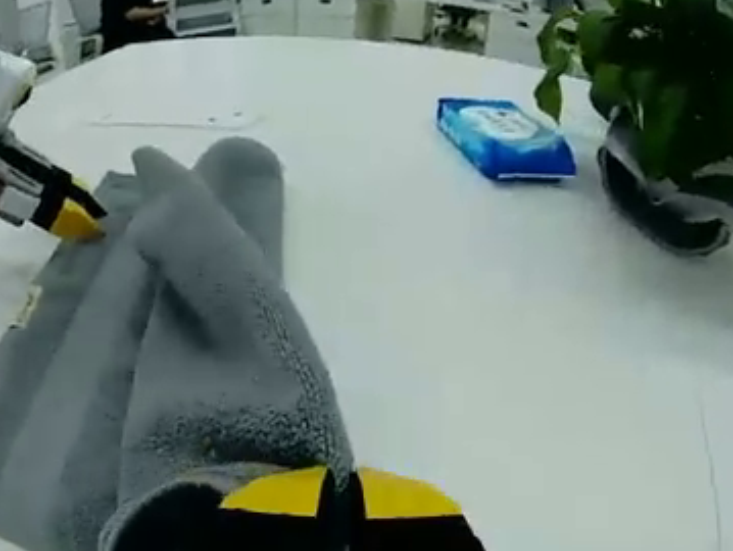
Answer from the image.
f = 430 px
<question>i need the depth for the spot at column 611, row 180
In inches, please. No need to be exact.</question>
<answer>around 15 inches</answer>
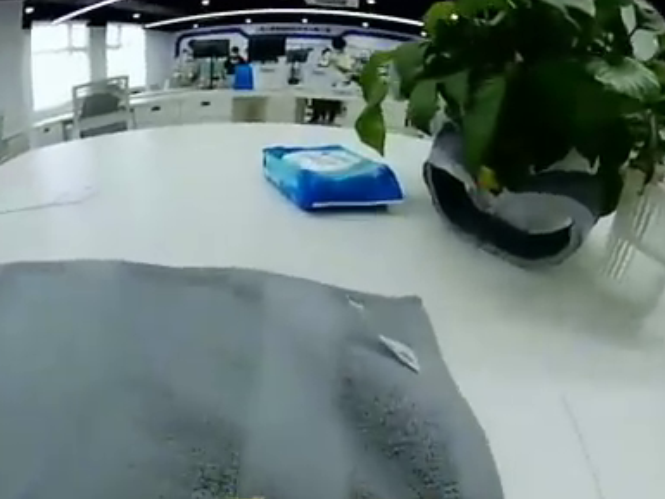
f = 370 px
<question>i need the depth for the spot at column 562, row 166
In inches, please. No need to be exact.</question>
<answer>around 10 inches</answer>
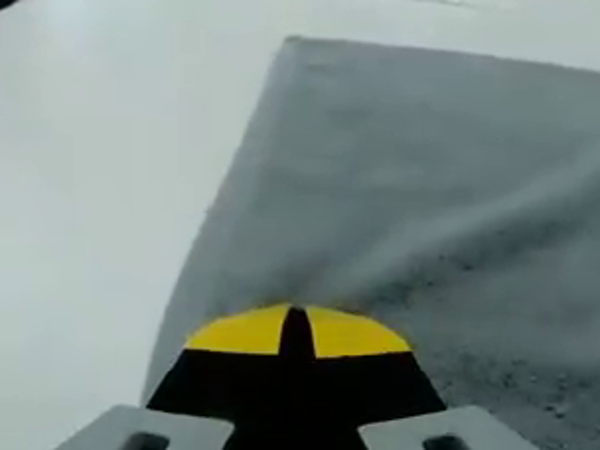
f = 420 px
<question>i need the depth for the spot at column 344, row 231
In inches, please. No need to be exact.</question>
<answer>around 6 inches</answer>
